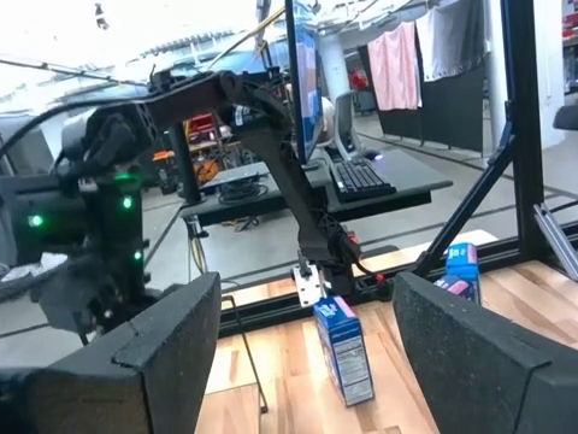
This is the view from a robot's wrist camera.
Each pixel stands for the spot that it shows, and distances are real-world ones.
A straight line from point (x=446, y=107) to point (x=96, y=81) would be 417 cm long.
A straight line from point (x=181, y=246) to point (x=508, y=328) would be 414 cm long.
A straight line from point (x=532, y=212) to point (x=418, y=110) would be 445 cm long.
The estimated depth of point (x=508, y=328) from the camera is 7 cm.
